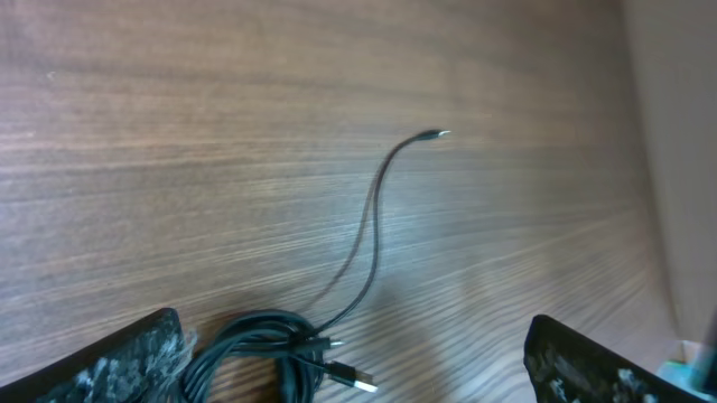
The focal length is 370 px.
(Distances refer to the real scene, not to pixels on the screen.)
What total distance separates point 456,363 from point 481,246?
116 millimetres

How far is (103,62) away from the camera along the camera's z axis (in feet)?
0.667

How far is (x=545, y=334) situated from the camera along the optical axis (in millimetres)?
87

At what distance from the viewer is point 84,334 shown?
18.5 cm

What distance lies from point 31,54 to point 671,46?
0.920m

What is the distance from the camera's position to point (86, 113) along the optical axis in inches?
7.72

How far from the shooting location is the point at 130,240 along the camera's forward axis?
0.201 meters

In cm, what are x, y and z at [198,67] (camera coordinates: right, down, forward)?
(-10.4, -8.7, 23.3)

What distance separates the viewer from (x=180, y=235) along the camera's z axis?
0.708 feet

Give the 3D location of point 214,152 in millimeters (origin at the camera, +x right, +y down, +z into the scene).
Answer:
(-93, -32, 232)

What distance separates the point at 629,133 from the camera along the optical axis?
65.3cm

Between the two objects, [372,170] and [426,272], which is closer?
[372,170]

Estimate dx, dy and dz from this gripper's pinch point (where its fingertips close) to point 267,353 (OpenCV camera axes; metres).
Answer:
(-0.055, 0.058, 0.126)

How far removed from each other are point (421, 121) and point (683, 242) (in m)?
0.656

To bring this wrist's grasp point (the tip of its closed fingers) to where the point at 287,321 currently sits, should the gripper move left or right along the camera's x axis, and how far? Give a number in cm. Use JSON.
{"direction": "left", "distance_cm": 4.5}

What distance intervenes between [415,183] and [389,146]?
0.042 meters

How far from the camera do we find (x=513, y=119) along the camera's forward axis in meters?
0.438

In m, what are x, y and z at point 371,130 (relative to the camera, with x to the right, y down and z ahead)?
(0.010, -0.061, 0.309)

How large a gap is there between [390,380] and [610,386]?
25.0 cm

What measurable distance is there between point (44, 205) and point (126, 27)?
0.364 ft

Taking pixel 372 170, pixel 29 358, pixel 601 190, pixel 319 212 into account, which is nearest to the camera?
pixel 29 358

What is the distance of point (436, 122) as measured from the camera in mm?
357

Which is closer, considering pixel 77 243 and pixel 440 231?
pixel 77 243

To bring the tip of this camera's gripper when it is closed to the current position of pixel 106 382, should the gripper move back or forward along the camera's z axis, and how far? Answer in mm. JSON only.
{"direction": "back", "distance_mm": 28}

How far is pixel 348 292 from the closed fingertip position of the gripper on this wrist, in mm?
186

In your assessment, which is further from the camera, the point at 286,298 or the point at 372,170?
the point at 372,170

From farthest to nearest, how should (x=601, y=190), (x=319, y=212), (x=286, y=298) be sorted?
(x=601, y=190), (x=319, y=212), (x=286, y=298)
